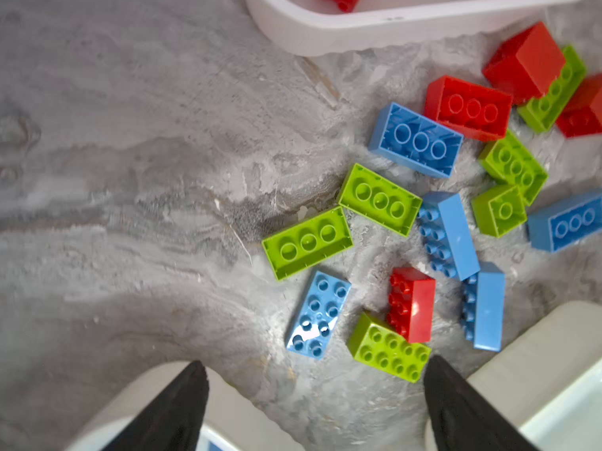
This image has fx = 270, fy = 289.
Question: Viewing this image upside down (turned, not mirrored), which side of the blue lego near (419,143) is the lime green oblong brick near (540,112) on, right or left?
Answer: left

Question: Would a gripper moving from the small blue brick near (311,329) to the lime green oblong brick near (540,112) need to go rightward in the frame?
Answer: yes

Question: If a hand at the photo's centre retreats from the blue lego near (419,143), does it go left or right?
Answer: left

